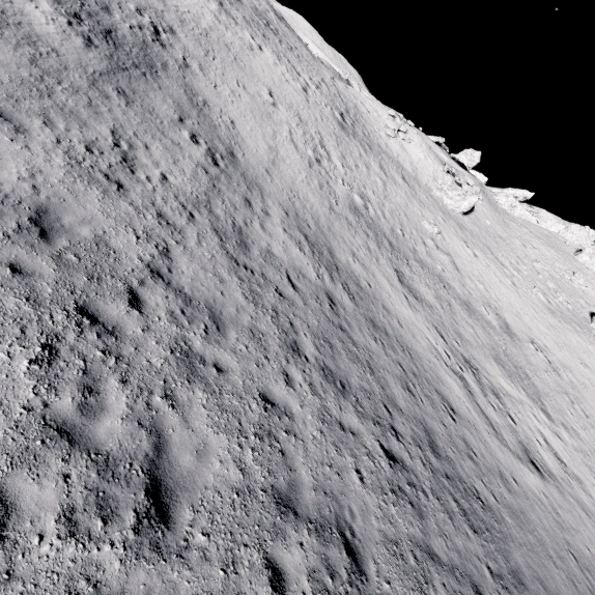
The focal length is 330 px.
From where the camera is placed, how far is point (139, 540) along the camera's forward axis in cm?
455

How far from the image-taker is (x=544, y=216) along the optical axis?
57183 millimetres

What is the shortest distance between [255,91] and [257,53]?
7.56m

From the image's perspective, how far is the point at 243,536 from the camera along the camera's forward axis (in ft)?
17.8

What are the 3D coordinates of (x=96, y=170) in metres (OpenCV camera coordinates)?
(-5.35, -3.38, 8.97)

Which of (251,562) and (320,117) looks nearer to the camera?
(251,562)

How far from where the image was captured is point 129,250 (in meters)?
7.97

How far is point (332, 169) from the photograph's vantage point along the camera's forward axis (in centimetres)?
2347

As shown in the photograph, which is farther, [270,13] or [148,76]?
[270,13]

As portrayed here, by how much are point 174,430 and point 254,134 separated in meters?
16.4

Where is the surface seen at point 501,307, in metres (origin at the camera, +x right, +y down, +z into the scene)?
(16.36, 0.81, 26.65)

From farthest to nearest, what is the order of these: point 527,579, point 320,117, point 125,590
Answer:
point 320,117, point 527,579, point 125,590

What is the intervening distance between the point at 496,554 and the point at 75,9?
2341 cm

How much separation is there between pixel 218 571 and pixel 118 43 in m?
18.0

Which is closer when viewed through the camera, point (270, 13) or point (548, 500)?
point (548, 500)

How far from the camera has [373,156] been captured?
31.5 metres

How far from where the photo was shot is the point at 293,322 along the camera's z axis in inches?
410

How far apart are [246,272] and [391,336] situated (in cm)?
744

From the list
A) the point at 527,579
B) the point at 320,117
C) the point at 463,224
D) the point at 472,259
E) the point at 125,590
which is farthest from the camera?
the point at 463,224

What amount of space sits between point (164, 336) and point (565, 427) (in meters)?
23.7

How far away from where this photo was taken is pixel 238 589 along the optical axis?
16.1 ft

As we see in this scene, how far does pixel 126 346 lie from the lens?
634cm

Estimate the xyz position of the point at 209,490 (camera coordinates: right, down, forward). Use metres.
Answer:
(-1.50, 3.31, 5.57)
